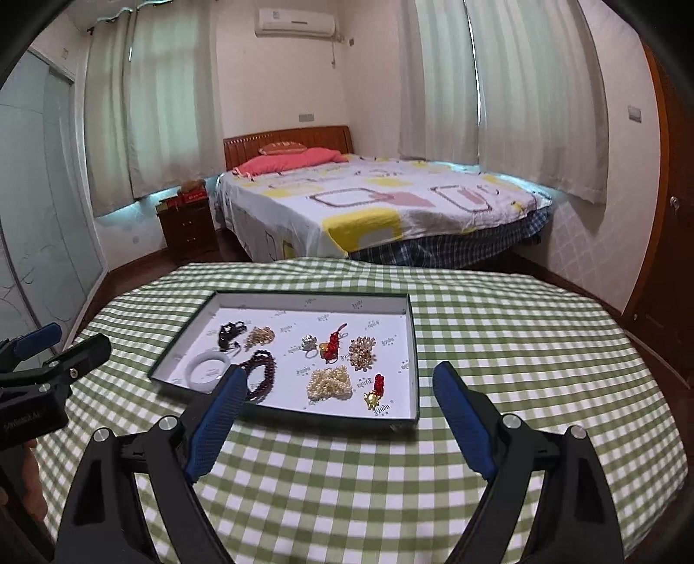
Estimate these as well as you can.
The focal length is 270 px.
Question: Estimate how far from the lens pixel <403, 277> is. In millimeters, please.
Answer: Depth: 525 mm.

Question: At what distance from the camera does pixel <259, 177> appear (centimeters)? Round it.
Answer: I'd estimate 171 cm.

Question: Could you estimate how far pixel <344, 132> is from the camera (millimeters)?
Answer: It's 2516 mm away.

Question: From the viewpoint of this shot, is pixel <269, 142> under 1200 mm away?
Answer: no

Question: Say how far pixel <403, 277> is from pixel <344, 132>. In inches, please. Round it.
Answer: Straight line: 105 in.

